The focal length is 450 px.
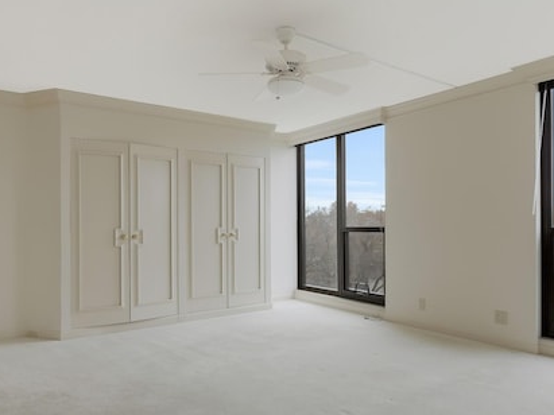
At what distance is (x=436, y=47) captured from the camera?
356cm

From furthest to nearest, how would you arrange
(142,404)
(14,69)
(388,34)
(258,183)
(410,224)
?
(258,183) → (410,224) → (14,69) → (388,34) → (142,404)

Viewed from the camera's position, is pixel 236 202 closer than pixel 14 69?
No

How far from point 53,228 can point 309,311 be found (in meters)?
3.02

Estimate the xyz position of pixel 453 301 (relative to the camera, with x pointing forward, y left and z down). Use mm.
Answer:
(4380, -1735, 923)

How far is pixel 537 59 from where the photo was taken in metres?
3.74

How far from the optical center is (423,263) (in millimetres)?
4709

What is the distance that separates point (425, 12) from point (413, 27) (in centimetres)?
21

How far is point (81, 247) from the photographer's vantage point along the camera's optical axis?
4484 millimetres

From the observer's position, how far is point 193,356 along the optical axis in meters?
3.72

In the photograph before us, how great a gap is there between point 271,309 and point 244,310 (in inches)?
16.0

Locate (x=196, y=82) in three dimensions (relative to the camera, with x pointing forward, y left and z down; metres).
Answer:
(4.44, 0.77, -1.19)

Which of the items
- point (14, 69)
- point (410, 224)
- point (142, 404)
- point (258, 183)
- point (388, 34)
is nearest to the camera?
point (142, 404)

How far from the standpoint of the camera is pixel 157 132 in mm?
4987

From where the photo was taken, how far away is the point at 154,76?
4237mm

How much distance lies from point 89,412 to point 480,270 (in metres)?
3.42

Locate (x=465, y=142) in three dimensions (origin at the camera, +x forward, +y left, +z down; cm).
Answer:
(435, -181, -62)

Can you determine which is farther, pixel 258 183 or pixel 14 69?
pixel 258 183

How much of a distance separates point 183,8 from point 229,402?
2.50 m

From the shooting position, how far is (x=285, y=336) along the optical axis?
437 centimetres

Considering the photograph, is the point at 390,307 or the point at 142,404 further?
the point at 390,307

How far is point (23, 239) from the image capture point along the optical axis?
4537 millimetres

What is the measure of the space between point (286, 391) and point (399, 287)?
247cm
